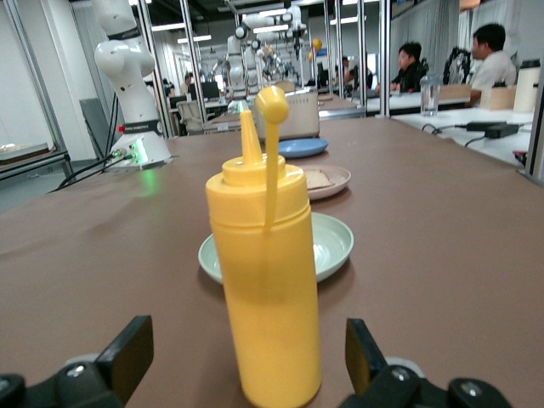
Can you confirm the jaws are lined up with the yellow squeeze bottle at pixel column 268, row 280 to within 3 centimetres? yes
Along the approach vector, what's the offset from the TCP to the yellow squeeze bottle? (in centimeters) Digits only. 2.6
